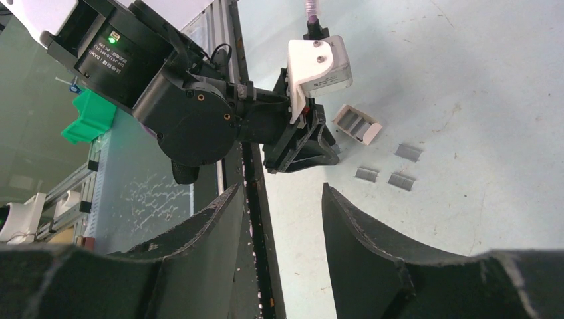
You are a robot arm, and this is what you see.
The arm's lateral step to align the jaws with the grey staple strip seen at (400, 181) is thirteen centimetres to the right.
